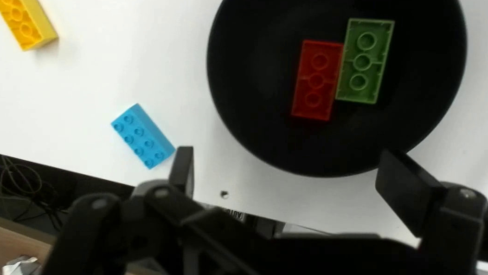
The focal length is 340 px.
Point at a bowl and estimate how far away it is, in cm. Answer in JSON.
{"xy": [258, 111], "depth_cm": 29.8}
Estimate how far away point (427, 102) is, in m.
0.244
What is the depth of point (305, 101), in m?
0.289
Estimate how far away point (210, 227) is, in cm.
8.9
